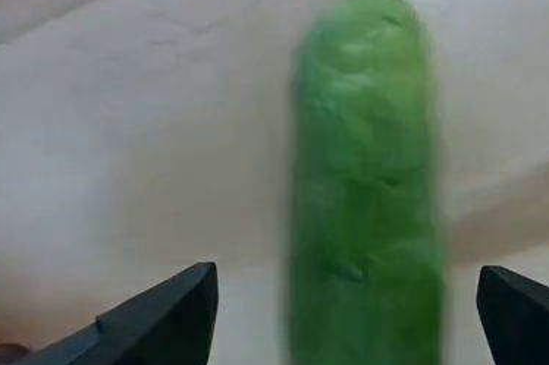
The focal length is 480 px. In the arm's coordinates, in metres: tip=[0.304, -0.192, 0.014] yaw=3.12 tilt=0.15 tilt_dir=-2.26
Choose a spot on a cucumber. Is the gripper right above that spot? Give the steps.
Cucumber: pixel (366, 216)
Where the gripper would land: (354, 279)
Offset right in the image ≈ 0.003 m
Offset up in the image ≈ 0.016 m
Image right, in the arm's axes = (cos(yaw), sin(yaw)) = (cos(3.12), sin(3.12)) = (-1.000, 0.022)
Image up, in the arm's axes = (-sin(yaw), cos(yaw)) = (-0.022, -1.000)
Move = offset right · image right + offset up · image up = 0.003 · (-1.000, 0.022) + 0.016 · (-0.022, -1.000) = (-0.003, -0.016) m
Target = tip + move = (0.304, -0.192) + (-0.003, -0.016) = (0.301, -0.208) m
Length of the move = √((-0.003)² + (-0.016)²) = 0.016 m
Lined up (within 0.02 m)? 0.016 < 0.02, so yes
